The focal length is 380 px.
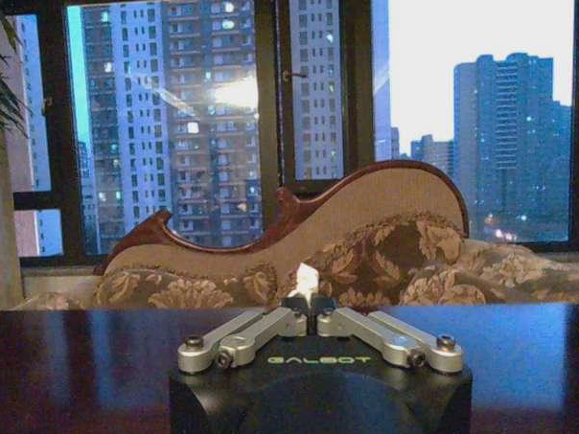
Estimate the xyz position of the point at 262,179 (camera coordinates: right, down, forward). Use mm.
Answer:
(-175, -241, 2412)

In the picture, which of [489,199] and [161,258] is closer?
[161,258]

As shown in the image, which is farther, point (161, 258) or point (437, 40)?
point (437, 40)

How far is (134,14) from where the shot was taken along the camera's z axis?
2.345 metres

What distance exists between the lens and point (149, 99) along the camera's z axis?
240.1cm

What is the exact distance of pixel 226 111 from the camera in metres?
2.398

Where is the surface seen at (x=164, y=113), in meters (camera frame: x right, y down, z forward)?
(-0.806, -0.669, 2.409)

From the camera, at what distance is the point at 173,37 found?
2359 mm

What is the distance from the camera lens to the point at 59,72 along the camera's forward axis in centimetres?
237.5

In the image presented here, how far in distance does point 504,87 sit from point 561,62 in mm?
363

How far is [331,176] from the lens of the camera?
2352 millimetres

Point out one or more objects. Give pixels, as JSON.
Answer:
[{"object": "small white paper wad", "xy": [304, 279]}]

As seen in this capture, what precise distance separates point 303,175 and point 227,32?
1.029 metres

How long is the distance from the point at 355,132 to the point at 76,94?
1.811m

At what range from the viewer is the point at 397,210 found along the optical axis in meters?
1.549

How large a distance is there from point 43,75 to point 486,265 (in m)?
2.722

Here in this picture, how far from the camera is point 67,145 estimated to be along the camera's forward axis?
2428mm
